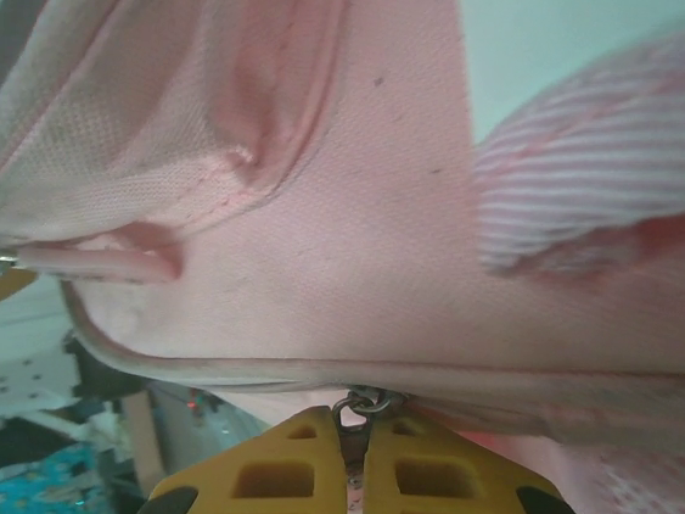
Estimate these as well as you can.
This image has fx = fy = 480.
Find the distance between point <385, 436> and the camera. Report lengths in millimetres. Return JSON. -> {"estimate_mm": 78}
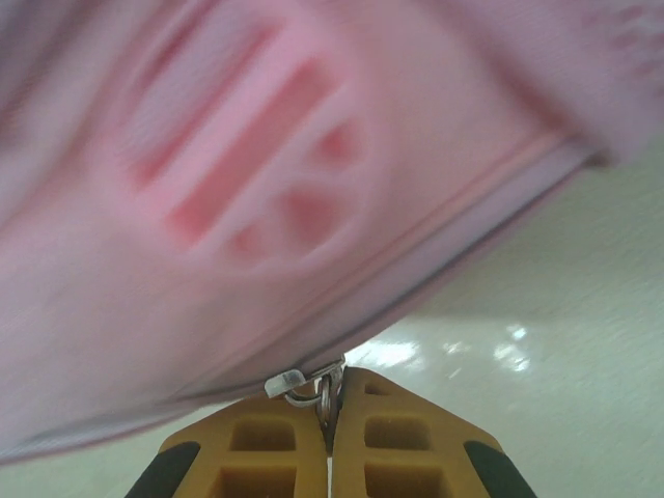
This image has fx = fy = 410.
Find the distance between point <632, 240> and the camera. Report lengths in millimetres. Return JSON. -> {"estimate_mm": 90}
